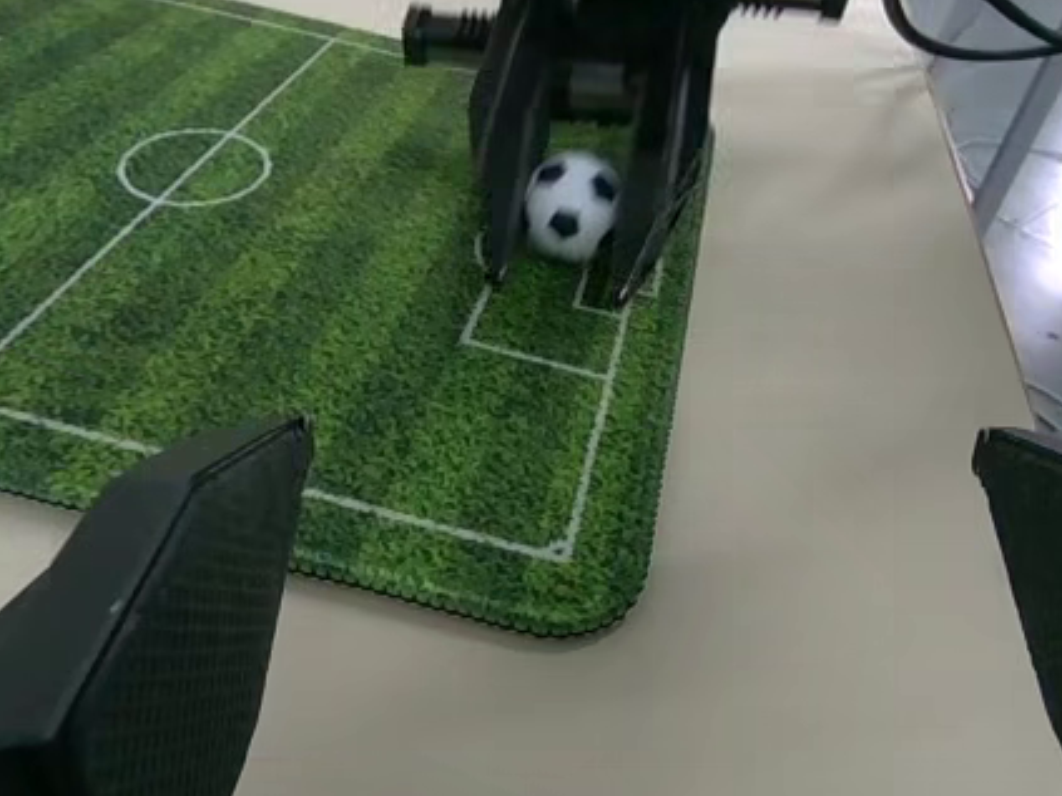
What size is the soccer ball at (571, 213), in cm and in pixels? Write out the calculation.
Actual size ≈ 2.4 cm
Edge pixels: (571, 151), (571, 262)
Apparent size = 262 - 151 = 111 px
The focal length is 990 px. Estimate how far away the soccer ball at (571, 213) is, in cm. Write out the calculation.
Distance = focal length · actual size / apparent size = 990 · 2.4 / 111 = 21.4 cm
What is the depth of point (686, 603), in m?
0.150
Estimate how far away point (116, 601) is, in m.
0.064
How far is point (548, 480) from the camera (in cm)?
16.6
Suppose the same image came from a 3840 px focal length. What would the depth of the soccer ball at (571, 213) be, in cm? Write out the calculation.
Distance = focal length · actual size / apparent size = 3840 · 2.4 / 111 = 83.0 cm
